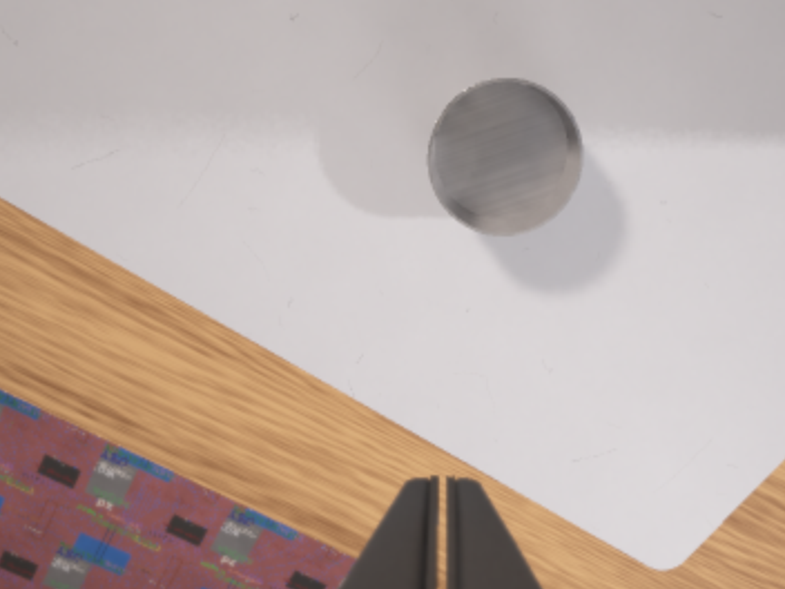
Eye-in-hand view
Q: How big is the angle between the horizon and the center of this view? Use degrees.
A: 70°
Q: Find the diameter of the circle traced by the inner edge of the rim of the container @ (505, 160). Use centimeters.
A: 6 centimeters
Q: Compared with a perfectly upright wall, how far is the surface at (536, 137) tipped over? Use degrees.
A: 90°
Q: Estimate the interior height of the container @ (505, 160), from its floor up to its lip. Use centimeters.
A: 3 centimeters
